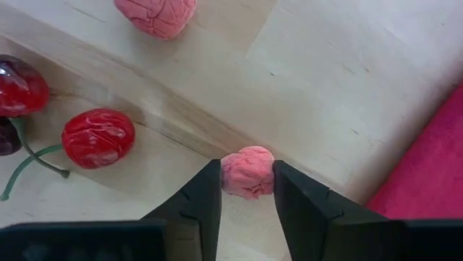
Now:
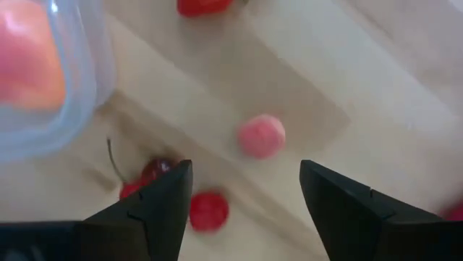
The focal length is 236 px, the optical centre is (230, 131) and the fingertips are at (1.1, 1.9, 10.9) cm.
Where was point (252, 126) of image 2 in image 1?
out of view
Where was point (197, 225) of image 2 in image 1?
[83, 160]
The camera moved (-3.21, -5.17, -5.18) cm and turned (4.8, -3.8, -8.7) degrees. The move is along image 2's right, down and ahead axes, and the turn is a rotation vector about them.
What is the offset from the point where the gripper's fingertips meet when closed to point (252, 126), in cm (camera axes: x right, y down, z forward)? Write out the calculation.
In image 1: out of view, so can't triangulate
Depth ≈ 14.1 cm
Right of the camera = (x - centre x) · depth / focal length = (252 - 230) · 14.1 / 236 = 1.3 cm
Down from the camera = (y - centre y) · depth / focal length = (126 - 131) · 14.1 / 236 = -0.3 cm
Offset = (right, down, depth) - fingertips = (1.3, -0.3, 14.1) - (1.1, 1.9, 10.9) = (0.2, -2.2, 3.2) cm
If I closed now, would that point be between the fingertips? no
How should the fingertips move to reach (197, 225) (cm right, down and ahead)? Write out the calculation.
In image 1: (83, 160)
Lens distortion: small
Without the rotation = (83, 160) rotated by (-4.8, 3.8, 8.7) degrees = (99, 158)
Parallax in x = 99 - 197 = -98 px
Pixels from centre = 99 - 230 = -131 px
Depth = (focal length · move right - pixels from centre · move ahead) / parallax = (236 · (-3.21) - (-131) · (-5.18)) / (-98) = (-757.56 - 678.58) / (-98) = -1436.14 / (-98) = 14.7 cm
Right of the camera = (x - centre x) · depth / focal length = (197 - 230) · 14.7 / 236 = -2.1 cm
Down from the camera = (y - centre y) · depth / focal length = (225 - 131) · 14.7 / 236 = 5.9 cm
Offset = (right, down, depth) - fingertips = (-2.1, 5.9, 14.7) - (1.1, 1.9, 10.9) = (-3.2, 4.0, 3.8) cm
If I closed now, would that point be between the fingertips? no
